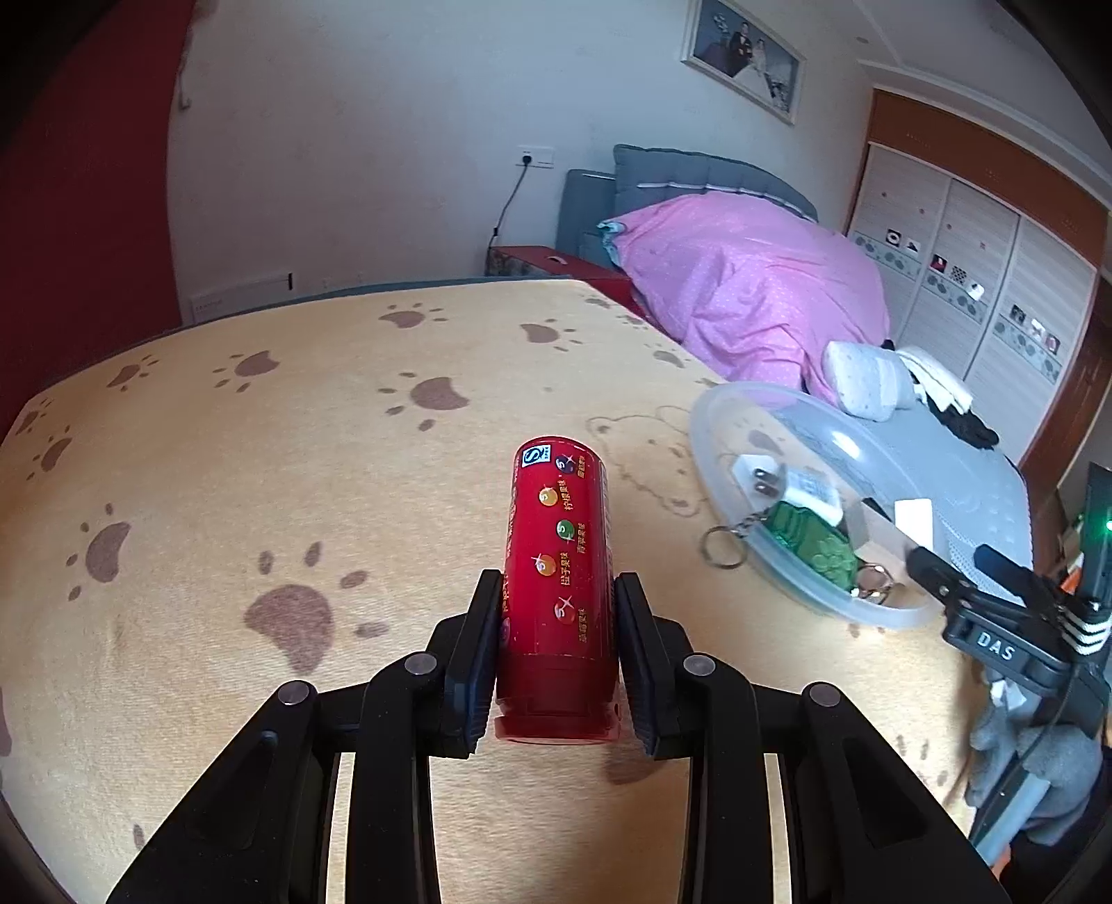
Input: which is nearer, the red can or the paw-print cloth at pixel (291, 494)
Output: The red can
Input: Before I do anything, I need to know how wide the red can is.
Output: About 2.9 cm
